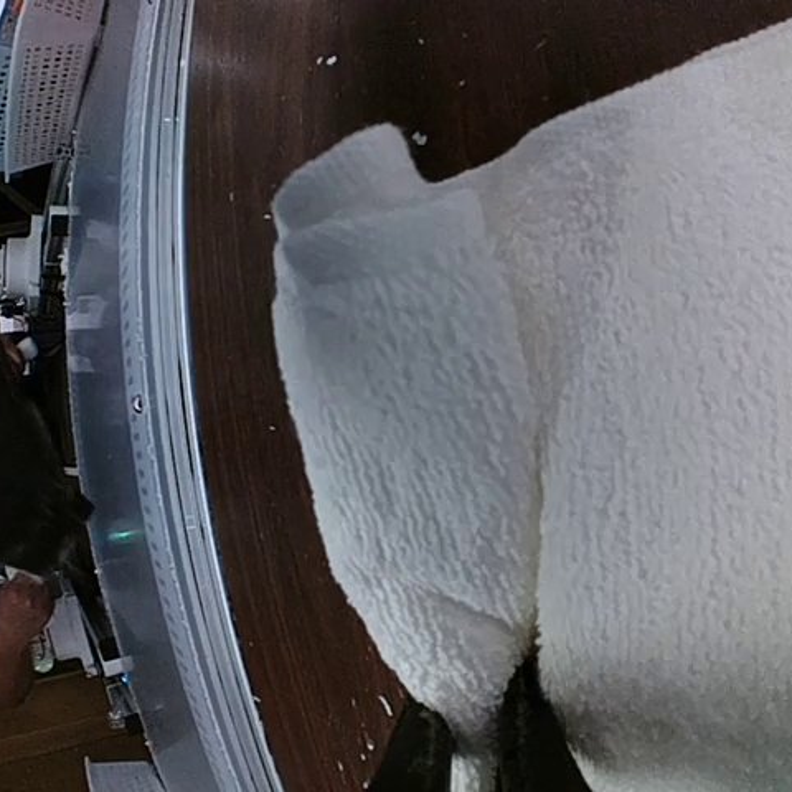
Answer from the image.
<question>At what distance from the camera does the towel at 688,325 appear?</question>
<answer>2.6in</answer>
<question>Sideways and up-down adjustment to point the claw at the towel at 688,325?</question>
<answer>1.0in to the right, 2.7in up</answer>
